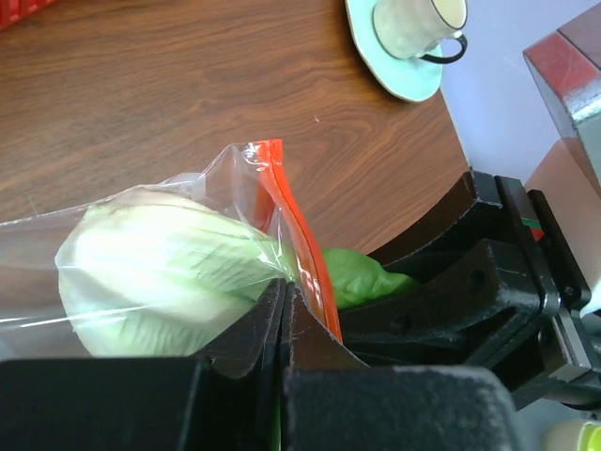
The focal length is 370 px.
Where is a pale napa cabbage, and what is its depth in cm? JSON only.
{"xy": [160, 272], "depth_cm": 13.8}
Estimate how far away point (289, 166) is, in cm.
38.0
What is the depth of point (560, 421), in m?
0.622
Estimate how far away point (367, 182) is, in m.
0.449
